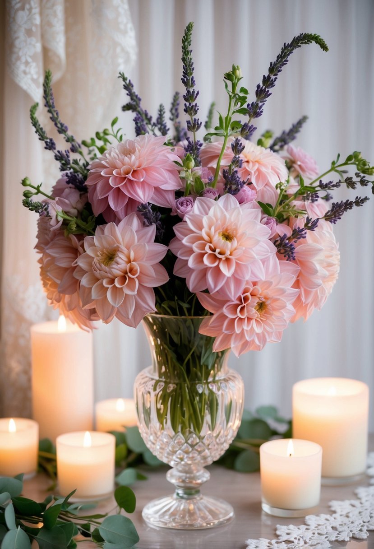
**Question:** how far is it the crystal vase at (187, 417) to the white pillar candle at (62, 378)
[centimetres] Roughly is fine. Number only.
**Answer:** 32

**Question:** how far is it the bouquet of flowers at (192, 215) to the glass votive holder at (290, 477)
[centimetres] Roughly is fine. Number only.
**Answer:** 40

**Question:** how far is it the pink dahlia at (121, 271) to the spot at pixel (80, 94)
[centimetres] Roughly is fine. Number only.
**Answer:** 55

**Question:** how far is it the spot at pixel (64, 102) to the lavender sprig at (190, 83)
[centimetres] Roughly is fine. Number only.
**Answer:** 49

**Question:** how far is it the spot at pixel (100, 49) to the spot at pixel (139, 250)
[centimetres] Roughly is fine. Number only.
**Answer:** 53

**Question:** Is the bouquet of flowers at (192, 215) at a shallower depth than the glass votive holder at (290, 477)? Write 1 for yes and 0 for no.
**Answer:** 1

